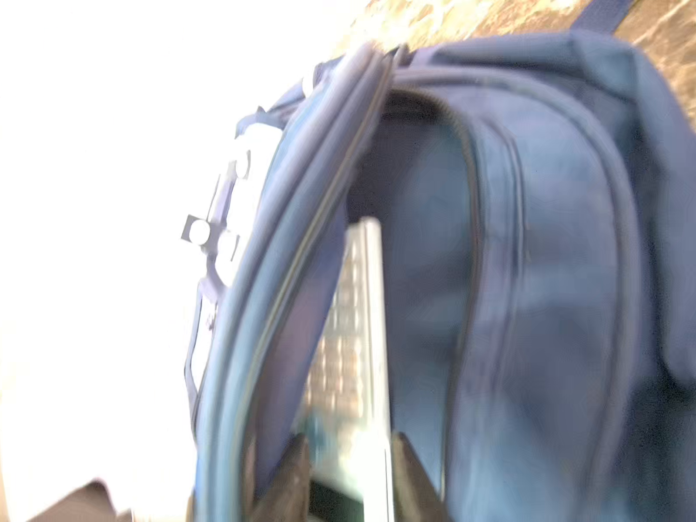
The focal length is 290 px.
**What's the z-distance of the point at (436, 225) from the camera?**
approx. 128 millimeters

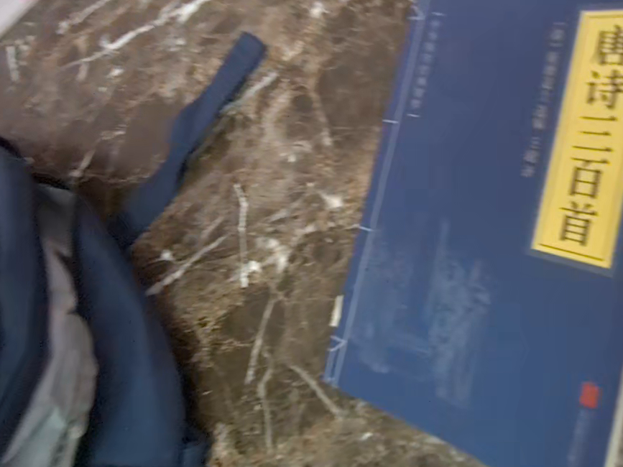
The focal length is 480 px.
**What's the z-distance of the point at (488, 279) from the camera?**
approx. 189 millimeters

